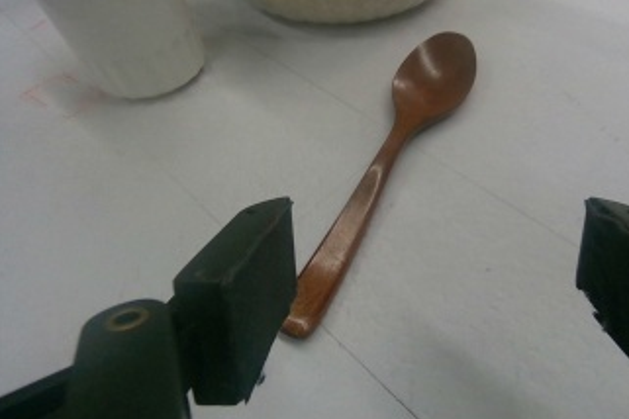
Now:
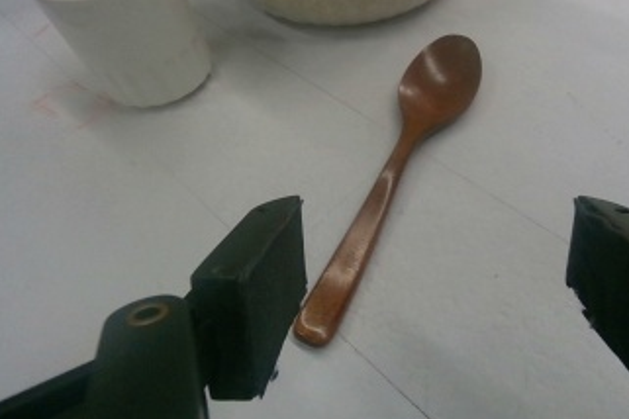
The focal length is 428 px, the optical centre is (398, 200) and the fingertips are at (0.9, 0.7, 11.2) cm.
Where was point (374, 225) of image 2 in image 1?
[362, 216]
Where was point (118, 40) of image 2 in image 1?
[109, 27]
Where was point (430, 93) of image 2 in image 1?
[423, 87]
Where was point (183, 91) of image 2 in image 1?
[174, 83]
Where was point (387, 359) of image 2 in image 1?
[371, 353]
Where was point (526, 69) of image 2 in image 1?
[521, 67]
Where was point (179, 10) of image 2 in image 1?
[172, 0]
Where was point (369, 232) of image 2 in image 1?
[357, 223]
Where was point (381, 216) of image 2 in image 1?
[369, 208]
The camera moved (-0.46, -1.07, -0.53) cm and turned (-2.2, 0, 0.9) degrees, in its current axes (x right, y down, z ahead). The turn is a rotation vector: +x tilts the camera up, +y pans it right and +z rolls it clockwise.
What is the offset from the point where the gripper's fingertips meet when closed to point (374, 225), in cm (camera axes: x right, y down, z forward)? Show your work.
Match in image 1: (362, 216)
Lens distortion: small
With the camera's turn undone = (362, 216) rotated by (2.2, 0, -0.9) degrees = (362, 200)
Parallax in y = 200 - 225 = -25 px
Pixels from centre = 200 - 200 = 0 px
Depth = (focal length × move down - pixels from centre × move ahead) / parallax = (428 × (-1.07) - 0 × (-0.53)) / (-25) = (-457.96 - 0) / (-25) = -457.96 / (-25) = 18.3 cm
Right of the camera = (x - centre x) × depth / focal length = (374 - 398) × 18.3 / 428 = -1.0 cm
Down from the camera = (y - centre y) × depth / focal length = (225 - 200) × 18.3 / 428 = 1.1 cm
Offset = (right, down, depth) - fingertips = (-1.0, 1.1, 18.3) - (0.9, 0.7, 11.2) = (-1.9, 0.4, 7.1) cm
Would the fingertips close on that exact spot? no
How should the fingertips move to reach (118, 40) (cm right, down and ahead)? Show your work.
Match in image 1: (109, 27)
Lens distortion: small
With the camera's turn undone = (109, 27) rotated by (2.2, 0, -0.9) degrees = (101, 12)
Parallax in y = 12 - 40 = -28 px
Pixels from centre = 12 - 200 = -188 px
Depth = (focal length × move down - pixels from centre × move ahead) / parallax = (428 × (-1.07) - (-188) × (-0.53)) / (-28) = (-457.96 - 99.64) / (-28) = -557.6 / (-28) = 19.9 cm
Right of the camera ≈ -13.2 cm
Down from the camera ≈ -7.6 cm
Offset = (right, down, depth) - fingertips = (-13.2, -7.6, 19.9) - (0.9, 0.7, 11.2) = (-14.1, -8.3, 8.7) cm
Would the fingertips close on that exact spot? no
